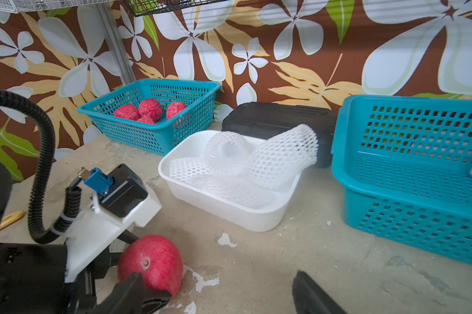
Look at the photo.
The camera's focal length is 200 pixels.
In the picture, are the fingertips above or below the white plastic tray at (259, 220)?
below
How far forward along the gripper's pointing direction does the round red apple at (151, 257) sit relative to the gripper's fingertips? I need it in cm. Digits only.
10
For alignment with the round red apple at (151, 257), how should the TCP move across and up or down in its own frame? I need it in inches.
3 to the left, 4 down
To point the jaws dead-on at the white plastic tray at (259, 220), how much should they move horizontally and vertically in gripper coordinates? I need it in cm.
6 to the right, 9 down
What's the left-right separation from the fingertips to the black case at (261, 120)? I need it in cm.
10 to the right
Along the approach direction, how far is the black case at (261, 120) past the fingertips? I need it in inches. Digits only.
15
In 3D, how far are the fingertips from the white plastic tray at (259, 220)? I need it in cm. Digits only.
19
